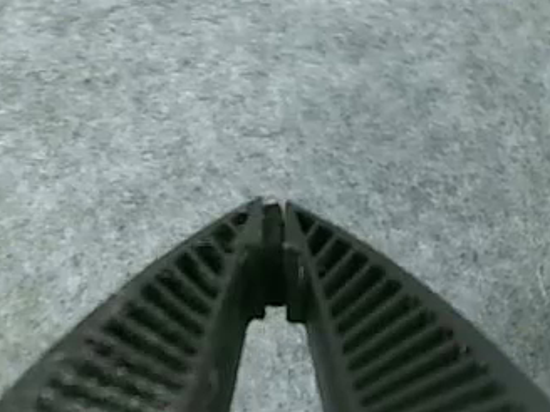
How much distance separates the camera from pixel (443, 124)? About 19.1 cm.
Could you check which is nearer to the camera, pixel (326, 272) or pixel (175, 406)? Pixel (175, 406).
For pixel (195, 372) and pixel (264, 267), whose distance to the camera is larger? Pixel (264, 267).
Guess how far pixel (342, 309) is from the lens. About 11.2 cm.
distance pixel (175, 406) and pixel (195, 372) About 0.6 cm.
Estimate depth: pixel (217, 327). About 10.7 cm.
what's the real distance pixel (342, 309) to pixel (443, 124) About 9.3 cm.
